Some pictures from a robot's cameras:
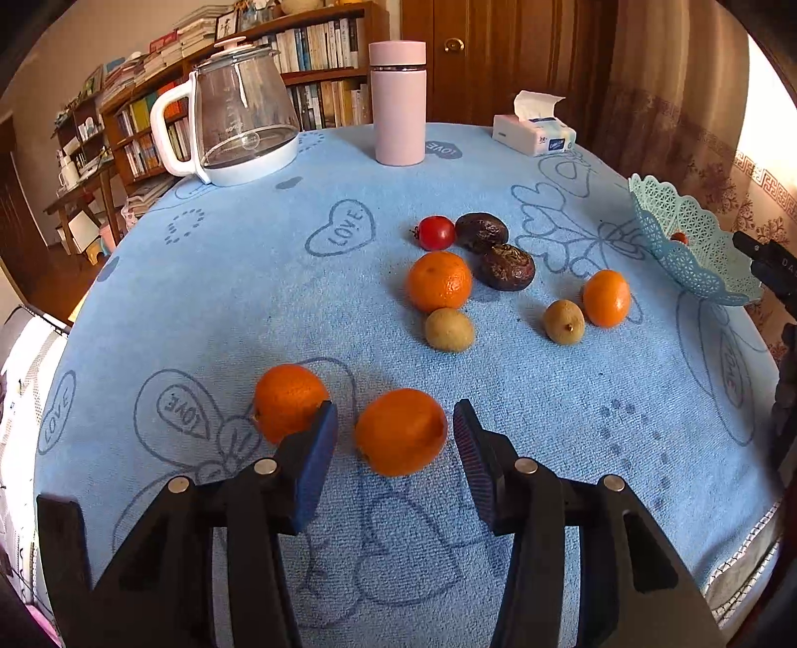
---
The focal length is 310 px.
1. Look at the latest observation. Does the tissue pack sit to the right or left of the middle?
Right
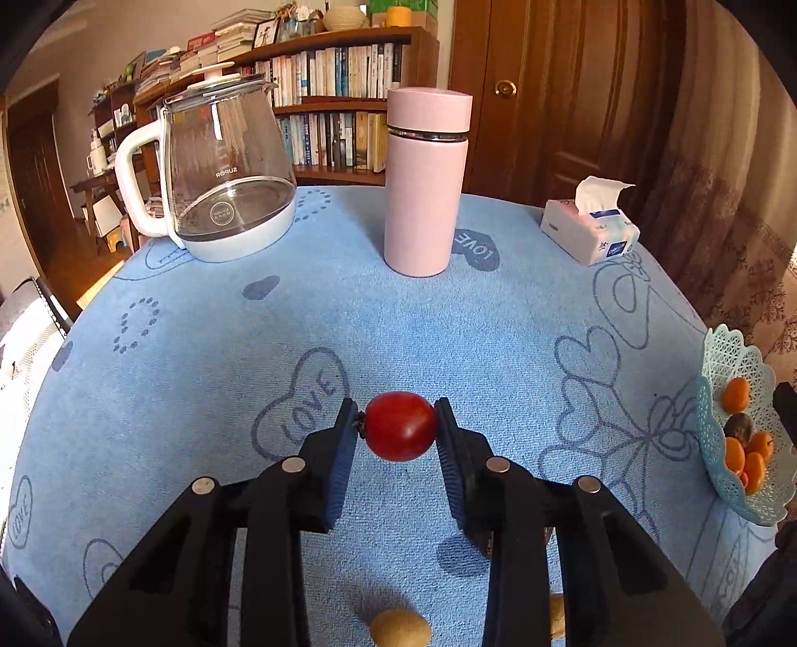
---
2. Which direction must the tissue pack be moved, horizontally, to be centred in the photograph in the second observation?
Left
